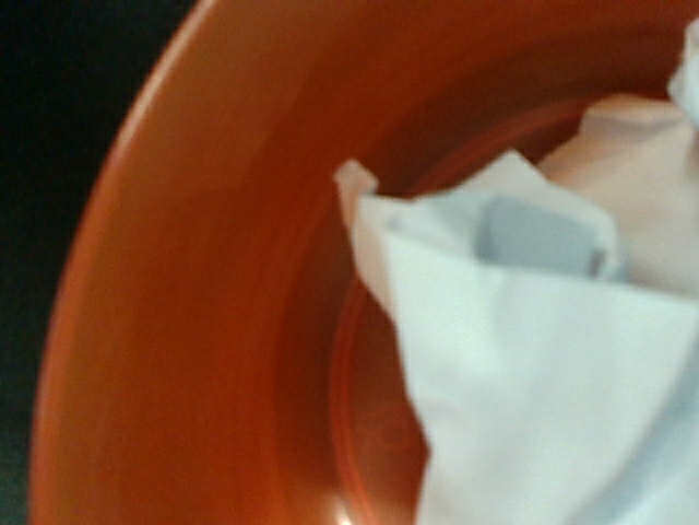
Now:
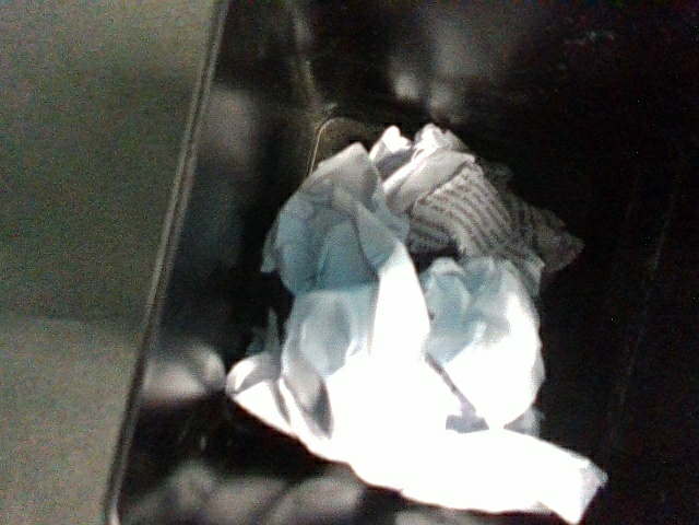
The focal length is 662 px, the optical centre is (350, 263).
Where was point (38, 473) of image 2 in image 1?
out of view
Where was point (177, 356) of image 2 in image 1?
on the gripper
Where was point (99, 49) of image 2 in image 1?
out of view
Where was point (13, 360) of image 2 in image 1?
out of view
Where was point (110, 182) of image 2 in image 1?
out of view
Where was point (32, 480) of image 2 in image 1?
out of view
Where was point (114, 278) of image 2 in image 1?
out of view
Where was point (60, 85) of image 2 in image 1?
out of view
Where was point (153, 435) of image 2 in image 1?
on the gripper
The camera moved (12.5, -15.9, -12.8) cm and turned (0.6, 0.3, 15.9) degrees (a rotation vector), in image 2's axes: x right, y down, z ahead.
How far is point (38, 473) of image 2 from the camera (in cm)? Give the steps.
Same point in image 1: out of view, so can't triangulate
Depth by eye: about 22.2 cm
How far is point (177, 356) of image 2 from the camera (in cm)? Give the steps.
Same point in image 1: it moves with the camera, so can't triangulate
Depth by eye: about 10.7 cm
